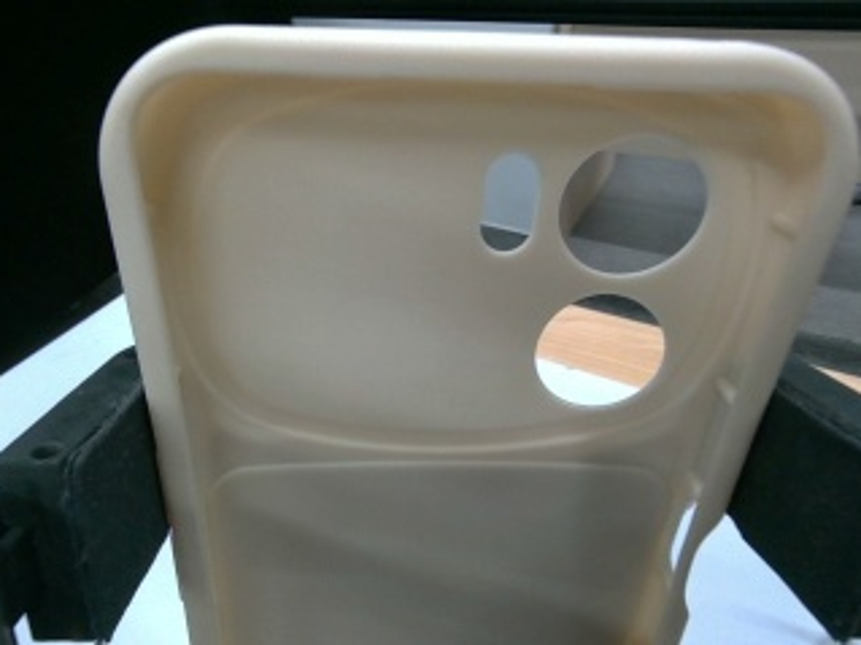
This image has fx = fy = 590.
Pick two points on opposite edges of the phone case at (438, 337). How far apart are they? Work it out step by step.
True size ≈ 8.2 cm
Edges: (136, 337), (792, 337)
Size in pixels = 792 - 136 = 656 px
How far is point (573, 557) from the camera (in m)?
0.091
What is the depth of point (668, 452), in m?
0.084
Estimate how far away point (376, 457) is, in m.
0.086
